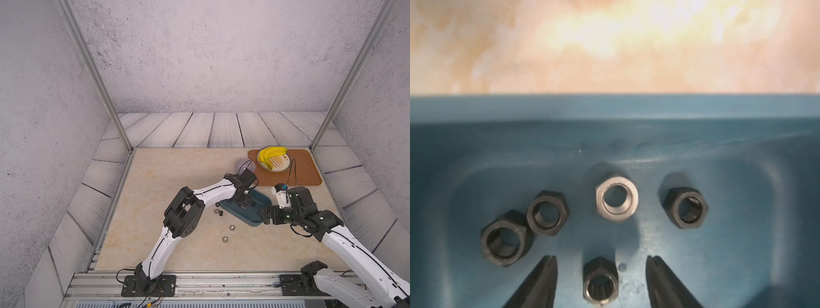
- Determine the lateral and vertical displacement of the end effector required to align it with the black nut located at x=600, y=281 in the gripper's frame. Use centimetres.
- 0.2 cm to the right / 1.8 cm down
